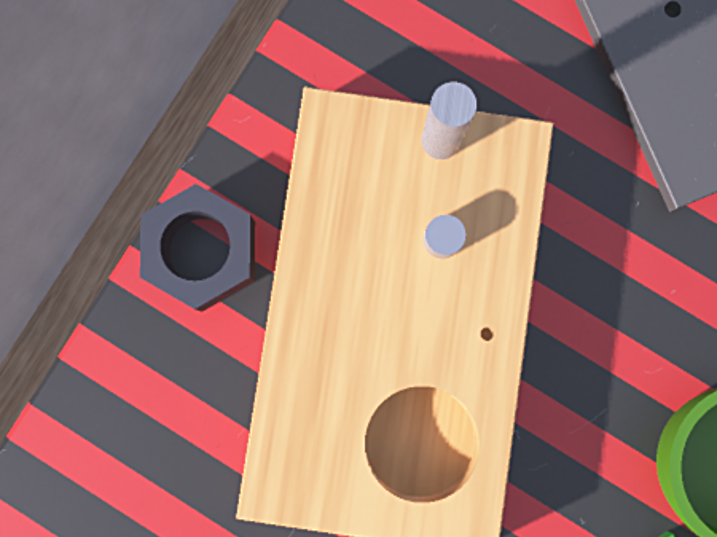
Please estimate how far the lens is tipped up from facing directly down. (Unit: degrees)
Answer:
5
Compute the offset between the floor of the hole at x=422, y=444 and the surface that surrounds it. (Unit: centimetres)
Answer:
1.9
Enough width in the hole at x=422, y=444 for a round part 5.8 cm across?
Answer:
No.
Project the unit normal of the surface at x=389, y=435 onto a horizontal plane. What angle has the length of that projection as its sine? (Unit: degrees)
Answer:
0
